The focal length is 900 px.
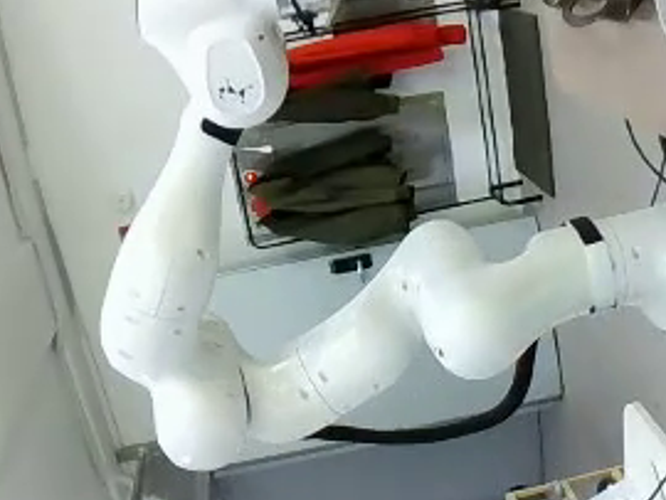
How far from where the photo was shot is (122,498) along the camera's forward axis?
4291 mm

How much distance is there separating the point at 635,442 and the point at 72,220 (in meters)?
3.089

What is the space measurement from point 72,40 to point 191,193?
9.851ft

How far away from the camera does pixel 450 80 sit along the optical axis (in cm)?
370.5

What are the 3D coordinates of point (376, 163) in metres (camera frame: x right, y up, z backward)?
(0.183, 0.373, -3.843)

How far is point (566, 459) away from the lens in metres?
4.388

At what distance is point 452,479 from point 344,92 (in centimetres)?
206.7

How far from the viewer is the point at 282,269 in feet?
13.458

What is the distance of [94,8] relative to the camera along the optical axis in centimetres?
353.9

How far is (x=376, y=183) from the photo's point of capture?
386.2cm

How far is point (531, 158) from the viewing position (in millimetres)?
3776

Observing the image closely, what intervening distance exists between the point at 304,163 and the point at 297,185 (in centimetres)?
10.5

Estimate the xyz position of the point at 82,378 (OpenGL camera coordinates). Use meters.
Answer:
(-1.197, -0.599, -4.122)

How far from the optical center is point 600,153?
3.061m

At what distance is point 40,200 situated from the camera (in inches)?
151.40

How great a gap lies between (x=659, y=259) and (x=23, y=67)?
10.717 ft

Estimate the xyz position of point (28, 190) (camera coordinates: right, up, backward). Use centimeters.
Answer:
(-132.8, 26.3, -374.8)
